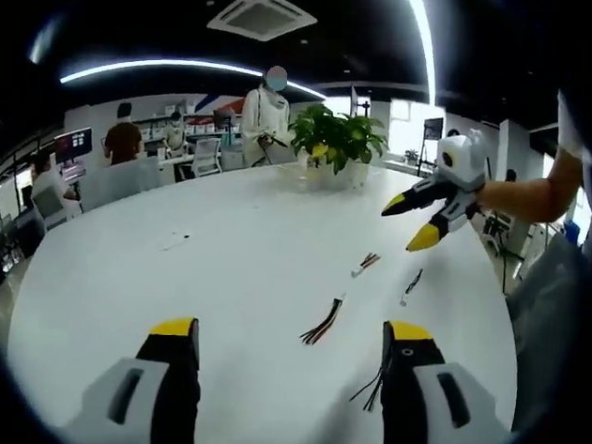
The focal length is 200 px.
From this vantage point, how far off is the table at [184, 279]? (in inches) roughly 9 in
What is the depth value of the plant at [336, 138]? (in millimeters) roughly 623 mm
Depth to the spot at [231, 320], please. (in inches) roughly 7 in
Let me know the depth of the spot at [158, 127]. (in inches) roughly 146 in
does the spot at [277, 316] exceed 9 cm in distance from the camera yep
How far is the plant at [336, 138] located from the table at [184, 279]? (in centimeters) roughly 61 cm
